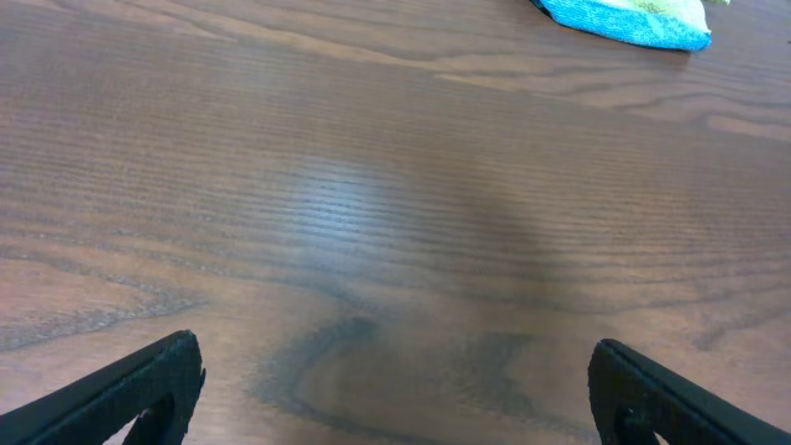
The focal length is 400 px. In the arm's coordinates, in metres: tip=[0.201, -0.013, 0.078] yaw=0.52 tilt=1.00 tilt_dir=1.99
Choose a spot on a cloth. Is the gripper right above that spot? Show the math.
Cloth: pixel (660, 24)
Going straight down, the gripper lands at: (359, 414)
Gap right in the image ≈ 0.243 m
Gap up in the image ≈ 0.308 m
Image right, in the arm's axes = (cos(yaw), sin(yaw)) = (cos(0.52), sin(0.52)) = (0.868, 0.497)
Image up, in the arm's axes = (-sin(yaw), cos(yaw)) = (-0.497, 0.868)
Move = gap right × image right + gap up × image up = 0.243 × (0.868, 0.497) + 0.308 × (-0.497, 0.868) = (0.058, 0.388) m
Target = tip + move = (0.201, -0.013) + (0.058, 0.388) = (0.259, 0.375) m
Length of the move = √(0.058² + 0.388²) = 0.392 m
Lined up (within 0.02 m)? 0.392 ≥ 0.02, so no
